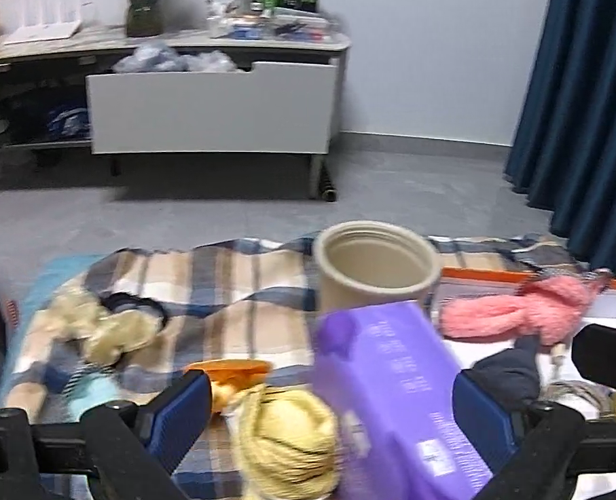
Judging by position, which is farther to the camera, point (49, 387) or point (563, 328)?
point (563, 328)

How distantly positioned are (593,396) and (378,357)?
0.224 meters

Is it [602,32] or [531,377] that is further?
[602,32]

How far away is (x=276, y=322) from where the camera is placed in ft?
1.405

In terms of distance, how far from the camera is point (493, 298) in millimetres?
431

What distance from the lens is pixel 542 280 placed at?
0.404 m

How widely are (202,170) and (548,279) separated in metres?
1.301

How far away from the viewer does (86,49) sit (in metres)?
1.127

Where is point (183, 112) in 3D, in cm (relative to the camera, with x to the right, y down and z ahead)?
(-30.2, -33.2, 116.1)

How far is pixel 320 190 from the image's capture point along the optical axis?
149.6 cm

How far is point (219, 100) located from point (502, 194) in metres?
1.011

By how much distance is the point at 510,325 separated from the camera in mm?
420

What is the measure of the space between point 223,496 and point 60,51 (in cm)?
120.9

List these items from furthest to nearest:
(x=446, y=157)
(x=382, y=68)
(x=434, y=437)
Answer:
(x=446, y=157) > (x=382, y=68) > (x=434, y=437)

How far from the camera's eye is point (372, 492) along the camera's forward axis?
0.780 feet

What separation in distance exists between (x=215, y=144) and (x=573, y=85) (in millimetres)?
1052

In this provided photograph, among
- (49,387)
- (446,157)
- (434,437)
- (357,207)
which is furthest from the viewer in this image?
(446,157)

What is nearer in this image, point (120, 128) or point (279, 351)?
point (279, 351)

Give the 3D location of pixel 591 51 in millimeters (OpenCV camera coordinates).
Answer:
(830, -598, 1238)

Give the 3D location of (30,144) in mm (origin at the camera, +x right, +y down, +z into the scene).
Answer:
(-789, -301, 1256)

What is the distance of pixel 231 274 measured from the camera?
1.573 ft

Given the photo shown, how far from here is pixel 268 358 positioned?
1.309ft

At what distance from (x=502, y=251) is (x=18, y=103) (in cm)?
134.5
